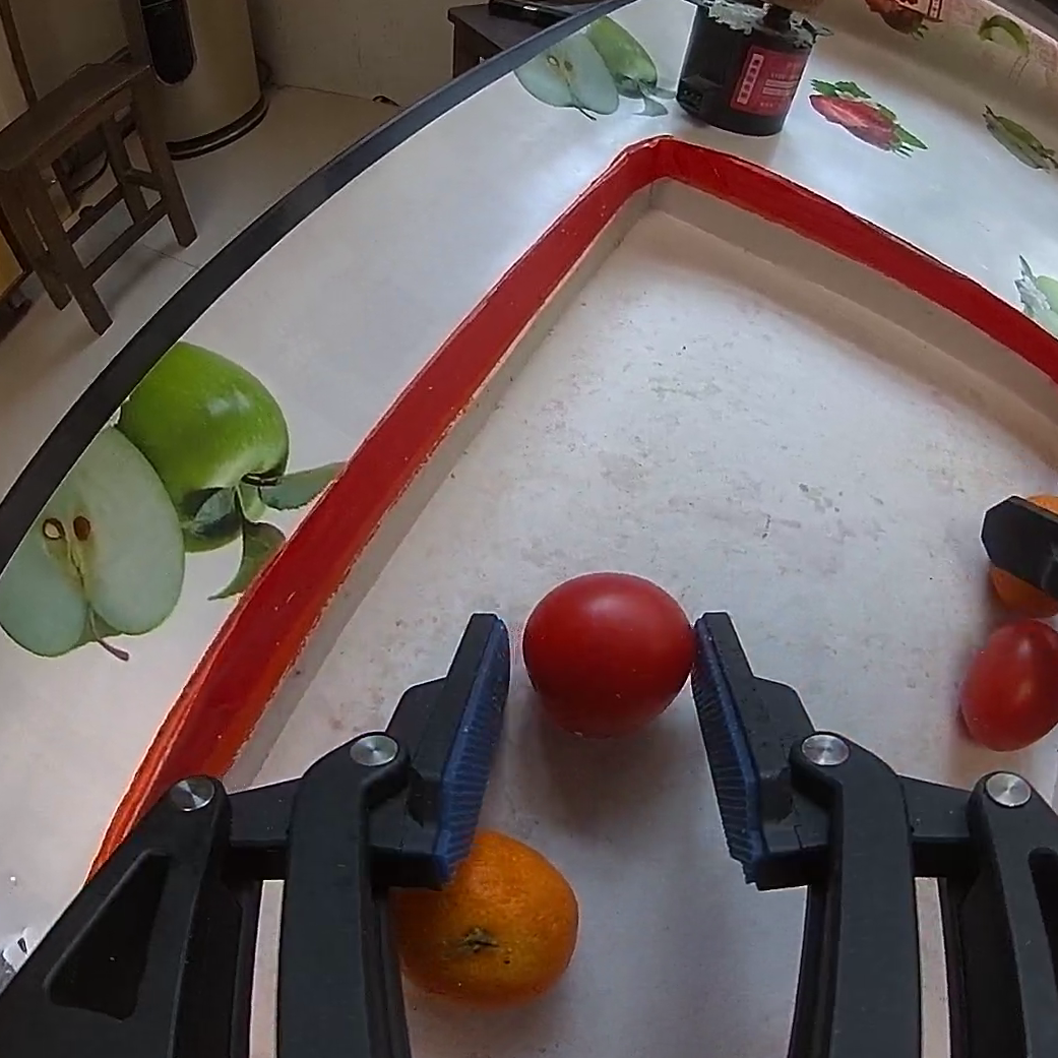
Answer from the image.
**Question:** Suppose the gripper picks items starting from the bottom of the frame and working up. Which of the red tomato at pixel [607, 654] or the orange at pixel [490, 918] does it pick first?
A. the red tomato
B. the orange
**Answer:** B

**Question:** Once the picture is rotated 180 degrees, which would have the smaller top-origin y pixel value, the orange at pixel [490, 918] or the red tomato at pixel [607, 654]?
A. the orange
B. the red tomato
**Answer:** A

